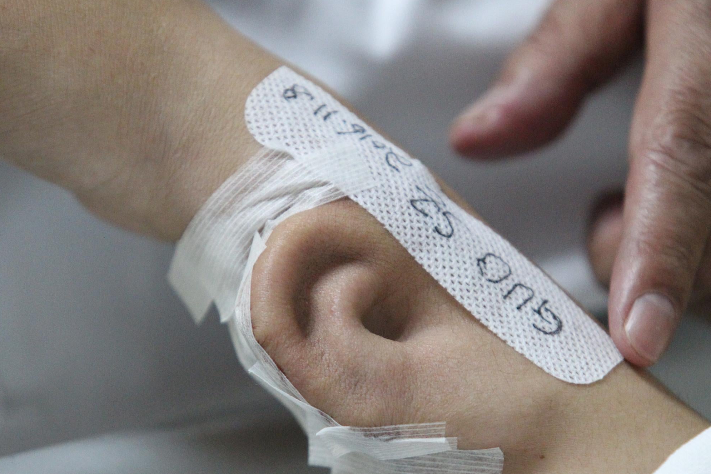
Q1. What's the biggest dimension of the white fabric label located at (438, 231)? No need to be exact. Use a full sentence.
A1. The physical length of the white fabric label located at (438, 231) comes to roughly 10 centimetres.

Q2. What is the distance between the camera and the white fabric label located at (438, 231)? No need to be exact. Use a full sentence.
A2. The range from the camera to the white fabric label located at (438, 231) is 23 centimetres.

